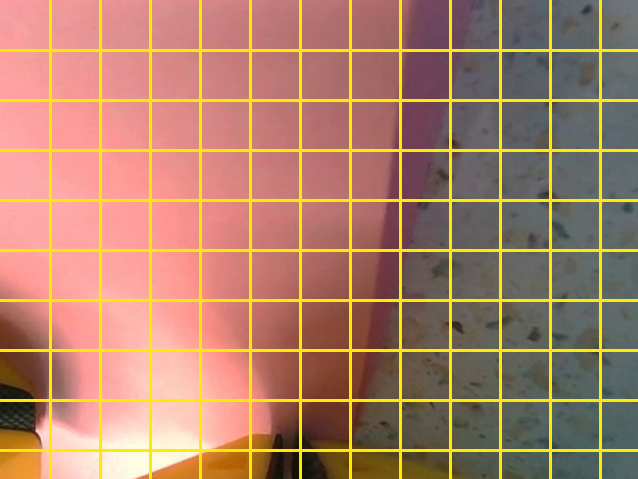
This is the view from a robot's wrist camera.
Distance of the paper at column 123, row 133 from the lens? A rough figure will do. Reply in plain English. The camera sees the paper at column 123, row 133 at a depth of 81 millimetres.
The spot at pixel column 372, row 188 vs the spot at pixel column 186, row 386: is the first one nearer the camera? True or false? True
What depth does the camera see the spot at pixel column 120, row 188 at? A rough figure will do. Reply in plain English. From the lens, the spot at pixel column 120, row 188 is about 84 millimetres away.
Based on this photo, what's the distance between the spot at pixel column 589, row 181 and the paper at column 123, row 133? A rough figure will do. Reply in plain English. The spot at pixel column 589, row 181 and the paper at column 123, row 133 sit about 64 millimetres from each other.
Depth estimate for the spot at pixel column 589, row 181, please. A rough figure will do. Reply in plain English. Measured from the camera, the spot at pixel column 589, row 181 is 62 millimetres away.
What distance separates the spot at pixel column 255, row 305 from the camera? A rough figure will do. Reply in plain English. The distance from the camera to the spot at pixel column 255, row 305 comes out to 83 millimetres.
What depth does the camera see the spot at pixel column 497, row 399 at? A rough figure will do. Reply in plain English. The depth of the spot at pixel column 497, row 399 is 74 millimetres.
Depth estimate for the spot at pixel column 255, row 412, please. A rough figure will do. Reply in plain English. The z-distance from the camera to the spot at pixel column 255, row 412 is 90 millimetres.
